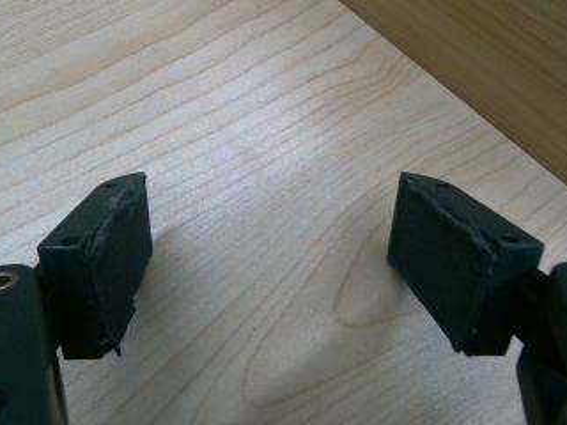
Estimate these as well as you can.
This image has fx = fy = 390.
- The box wall @ (527, 80) is how far from the camera (cm)? A rough figure will do.
= 11
- what depth is the surface at (411, 220) at
Measure in cm. A rough figure will do.
= 9
- From the camera's point of view, is the surface at (202, 344) or the surface at (243, 144) farther away?
= surface at (243, 144)
- Is the surface at (291, 250) or is the surface at (417, 96) the farther one from the camera?
= surface at (417, 96)
- what is distance between the surface at (291, 250) and the box wall @ (527, 80)
Measure in cm. A rough figure will do.
= 8
- If you measured straight from the surface at (411, 220) to the surface at (248, 204) with a ruler, what would you get (cm)? A rough figure will do.
= 4
- Distance from the surface at (289, 133) to the surface at (417, 96) (cm)? A rough figure will do.
= 5
- how far is it the surface at (243, 144) to the surface at (202, 344)
Measure in cm. A rough figure will do.
= 6
